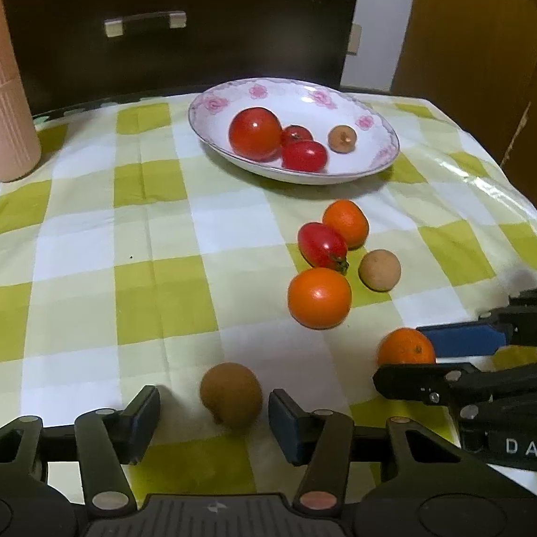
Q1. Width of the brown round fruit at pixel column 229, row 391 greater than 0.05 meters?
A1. nope

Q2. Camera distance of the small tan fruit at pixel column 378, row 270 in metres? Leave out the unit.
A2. 0.196

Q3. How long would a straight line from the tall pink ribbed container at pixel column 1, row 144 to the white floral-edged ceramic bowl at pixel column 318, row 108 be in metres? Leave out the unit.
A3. 0.307

